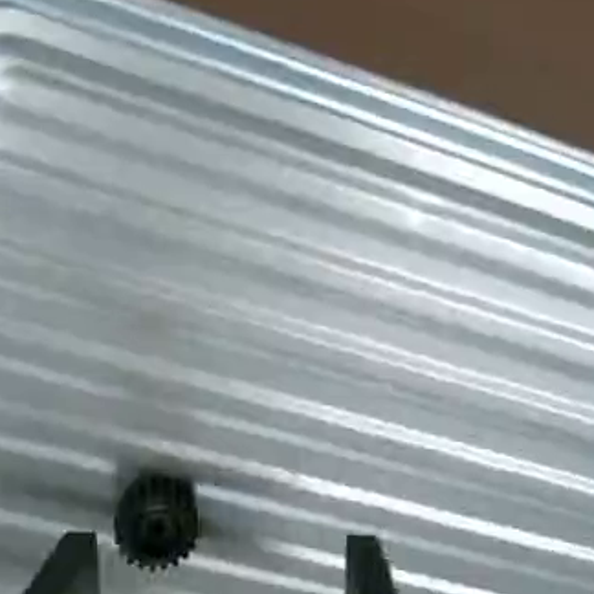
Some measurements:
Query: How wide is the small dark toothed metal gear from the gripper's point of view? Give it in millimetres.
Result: My estimate is 22 mm.
